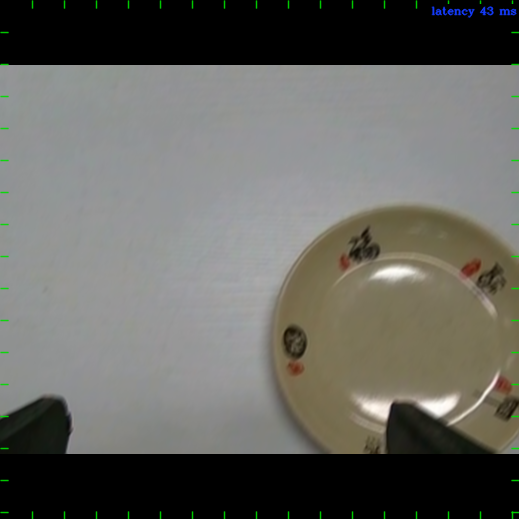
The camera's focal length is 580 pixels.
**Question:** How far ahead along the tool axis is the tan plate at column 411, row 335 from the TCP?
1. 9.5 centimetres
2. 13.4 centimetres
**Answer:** 2.

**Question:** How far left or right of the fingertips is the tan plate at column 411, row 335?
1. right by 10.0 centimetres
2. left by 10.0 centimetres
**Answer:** 1.

